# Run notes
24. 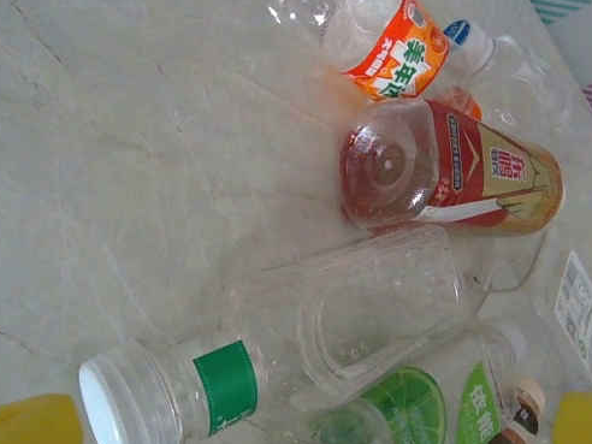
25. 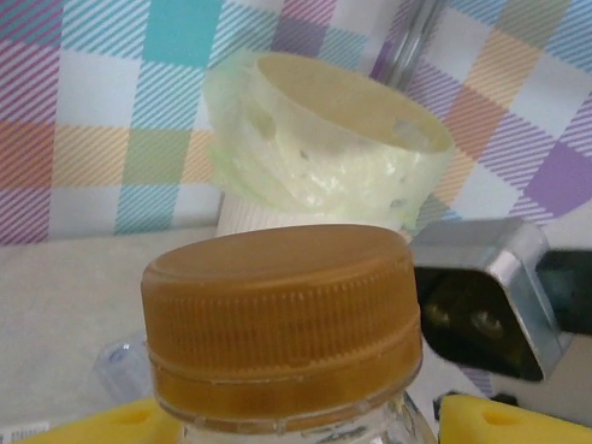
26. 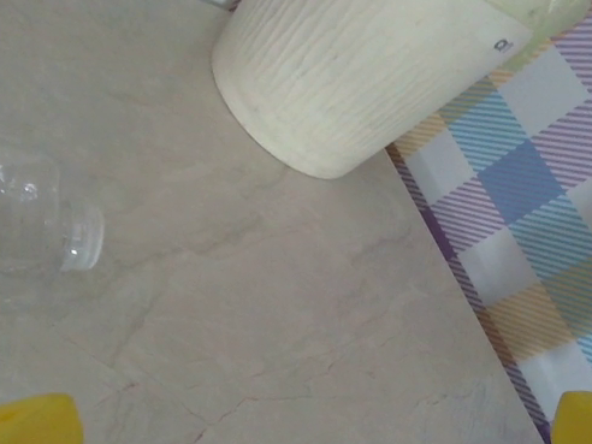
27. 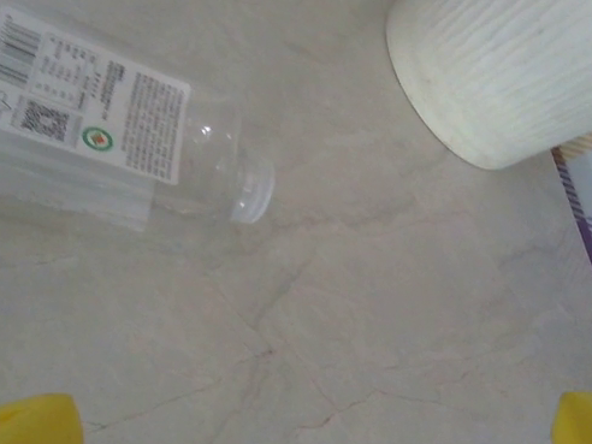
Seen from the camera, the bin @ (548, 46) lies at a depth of 36.6 centimeters.
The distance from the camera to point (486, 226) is 45.5 centimeters.
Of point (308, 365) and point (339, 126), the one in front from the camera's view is point (308, 365).
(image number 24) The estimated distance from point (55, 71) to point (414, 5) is 16.7 centimeters.
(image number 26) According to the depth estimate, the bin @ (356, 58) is 42.4 centimeters from the camera.
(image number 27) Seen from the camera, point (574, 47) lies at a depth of 35.7 centimeters.
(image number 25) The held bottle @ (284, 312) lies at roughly 6.0 centimeters from the camera.
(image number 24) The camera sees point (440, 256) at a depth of 21.5 centimeters.
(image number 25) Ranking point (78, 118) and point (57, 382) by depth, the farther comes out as point (78, 118).
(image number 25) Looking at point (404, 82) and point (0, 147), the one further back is point (404, 82).
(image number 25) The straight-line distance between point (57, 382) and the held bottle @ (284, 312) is 49.8 centimeters.
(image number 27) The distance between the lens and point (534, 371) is 41.3 centimeters.
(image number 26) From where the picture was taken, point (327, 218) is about 51.6 centimeters away.
